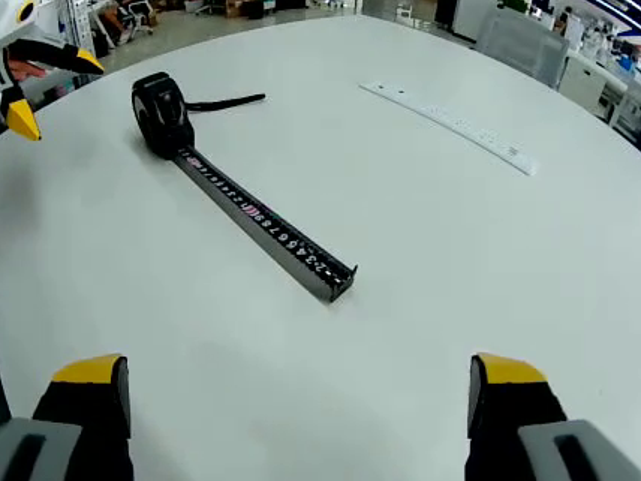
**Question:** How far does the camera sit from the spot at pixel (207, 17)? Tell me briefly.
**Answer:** About 372.5 cm from the camera.

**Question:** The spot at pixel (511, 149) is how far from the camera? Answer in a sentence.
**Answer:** It's roughly 38.5 cm from the lens.

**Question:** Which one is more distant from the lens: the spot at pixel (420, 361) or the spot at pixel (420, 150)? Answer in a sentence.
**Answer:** The spot at pixel (420, 150) is deeper.

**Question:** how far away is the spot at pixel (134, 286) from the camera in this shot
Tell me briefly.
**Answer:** 21.2 cm or so.

